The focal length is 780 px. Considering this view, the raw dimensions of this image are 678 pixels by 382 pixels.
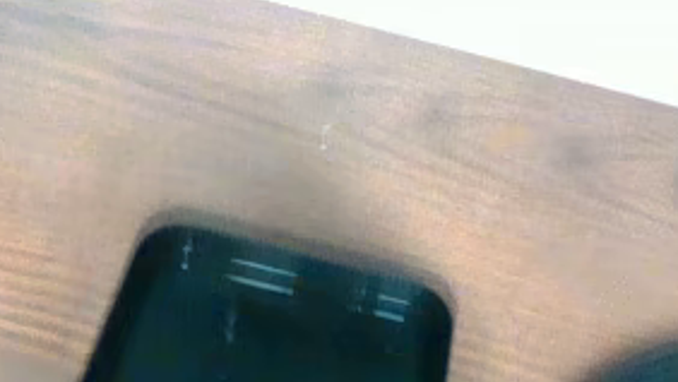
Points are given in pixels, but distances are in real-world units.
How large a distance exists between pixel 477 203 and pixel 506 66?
0.476 feet

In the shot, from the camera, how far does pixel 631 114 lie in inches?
24.59

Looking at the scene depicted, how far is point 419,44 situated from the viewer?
2.062 ft

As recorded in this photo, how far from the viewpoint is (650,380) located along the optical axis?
1.555 ft

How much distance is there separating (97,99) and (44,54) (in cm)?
5.5

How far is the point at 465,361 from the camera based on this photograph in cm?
47.4

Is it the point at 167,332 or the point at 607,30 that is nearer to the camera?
the point at 167,332

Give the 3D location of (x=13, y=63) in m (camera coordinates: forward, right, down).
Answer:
(0.549, -0.225, -0.088)

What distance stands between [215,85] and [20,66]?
0.436 feet

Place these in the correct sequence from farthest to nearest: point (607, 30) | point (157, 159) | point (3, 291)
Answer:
point (607, 30), point (157, 159), point (3, 291)

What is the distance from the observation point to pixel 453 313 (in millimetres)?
492

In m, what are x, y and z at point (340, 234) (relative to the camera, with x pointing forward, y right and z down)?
(0.512, 0.001, 0.028)

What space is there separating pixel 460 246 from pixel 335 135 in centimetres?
12.0

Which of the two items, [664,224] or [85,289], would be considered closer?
[85,289]

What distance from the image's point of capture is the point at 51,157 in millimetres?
510

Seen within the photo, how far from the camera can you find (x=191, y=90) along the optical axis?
0.562 metres

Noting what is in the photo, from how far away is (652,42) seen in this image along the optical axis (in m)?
0.610

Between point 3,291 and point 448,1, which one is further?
point 448,1

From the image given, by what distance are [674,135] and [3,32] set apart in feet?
1.692

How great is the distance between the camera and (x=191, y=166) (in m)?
0.523

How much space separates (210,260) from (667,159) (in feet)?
1.205

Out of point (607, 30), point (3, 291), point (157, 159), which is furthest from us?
point (607, 30)

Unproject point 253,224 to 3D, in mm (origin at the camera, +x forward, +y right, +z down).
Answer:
(506, -54, 22)
